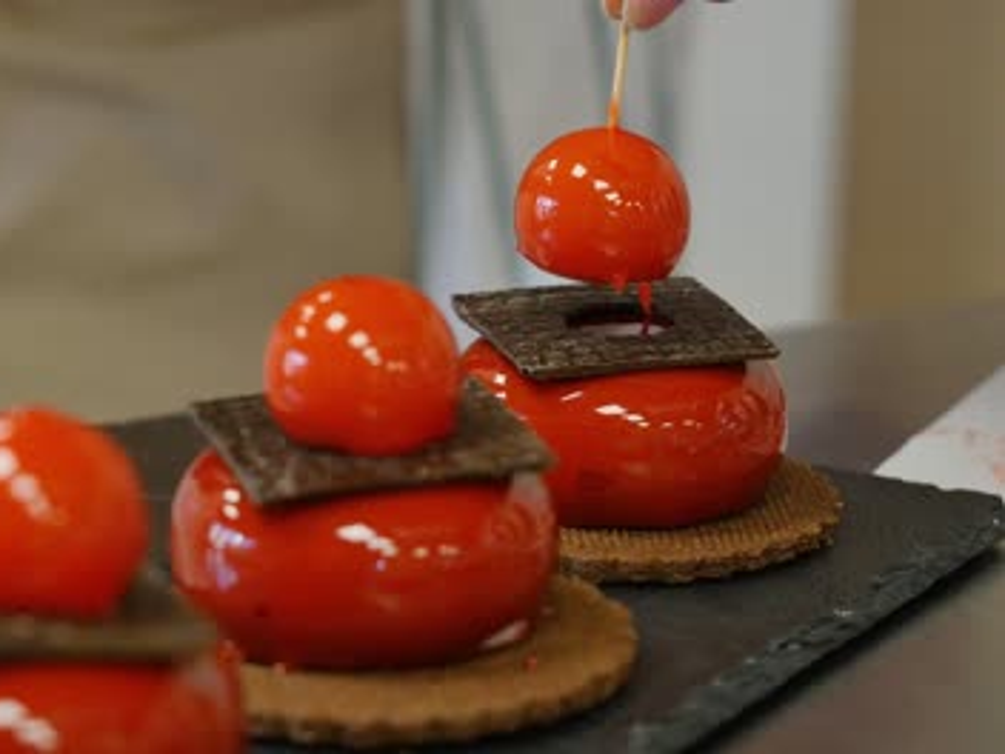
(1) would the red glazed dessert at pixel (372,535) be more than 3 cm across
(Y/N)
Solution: Y
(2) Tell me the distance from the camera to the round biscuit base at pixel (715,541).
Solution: about 68.3 cm
